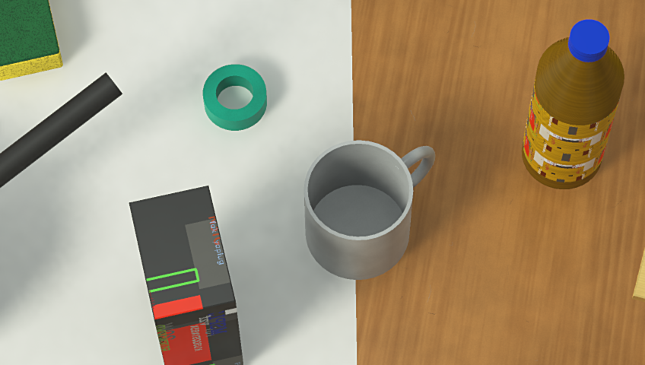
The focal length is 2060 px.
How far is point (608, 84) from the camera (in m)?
1.595
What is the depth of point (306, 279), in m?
1.704
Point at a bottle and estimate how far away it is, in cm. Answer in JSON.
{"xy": [573, 107], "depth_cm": 160.1}
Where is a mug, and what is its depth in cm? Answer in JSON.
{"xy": [361, 207], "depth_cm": 172.6}
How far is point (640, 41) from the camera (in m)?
1.794
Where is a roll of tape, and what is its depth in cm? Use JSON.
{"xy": [228, 80], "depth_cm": 176.6}
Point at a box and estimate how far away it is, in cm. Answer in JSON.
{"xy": [188, 278], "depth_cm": 154.0}
